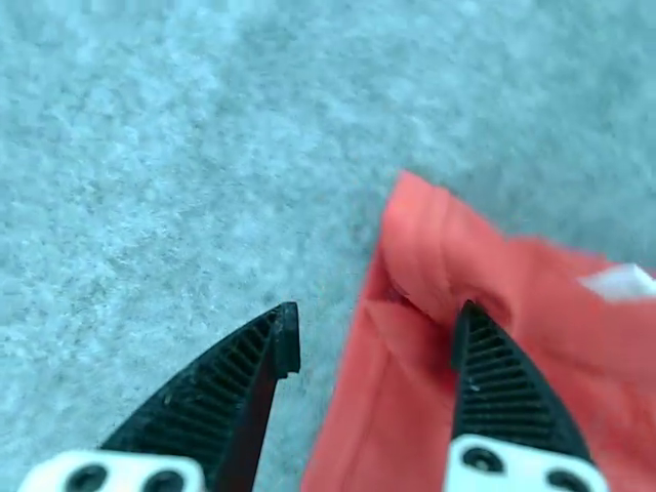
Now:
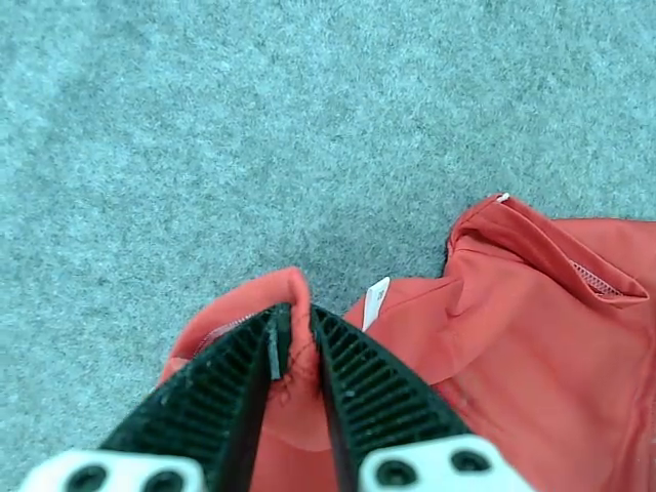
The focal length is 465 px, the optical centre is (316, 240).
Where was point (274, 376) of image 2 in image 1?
moved
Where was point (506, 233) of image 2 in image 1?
out of view
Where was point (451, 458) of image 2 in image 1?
on the gripper
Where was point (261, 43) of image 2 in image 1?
out of view
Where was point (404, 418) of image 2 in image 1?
on the gripper
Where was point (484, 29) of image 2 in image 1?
out of view
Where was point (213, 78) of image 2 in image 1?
[449, 30]
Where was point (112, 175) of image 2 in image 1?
[294, 162]
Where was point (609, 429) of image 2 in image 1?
out of view
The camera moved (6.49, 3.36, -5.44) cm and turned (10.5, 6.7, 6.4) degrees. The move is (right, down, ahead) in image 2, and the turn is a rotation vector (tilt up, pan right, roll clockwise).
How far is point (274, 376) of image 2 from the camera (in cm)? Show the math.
Match in image 1: it moved, so can't triangulate
Estimated depth ≈ 12.4 cm
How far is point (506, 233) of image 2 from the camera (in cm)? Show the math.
Match in image 1: out of view, so can't triangulate
Estimated depth ≈ 22.7 cm
